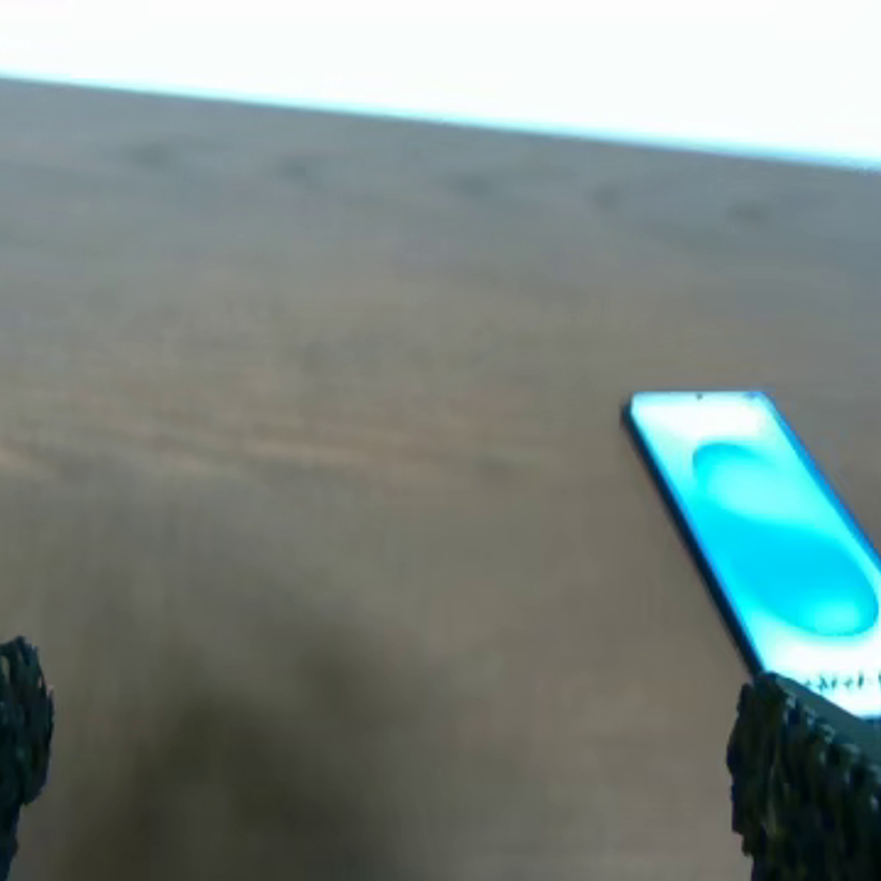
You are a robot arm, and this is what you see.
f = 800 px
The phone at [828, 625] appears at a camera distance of 11.3 inches.
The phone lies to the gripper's right.
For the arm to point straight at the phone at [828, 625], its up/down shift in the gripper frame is 4.5 inches down.
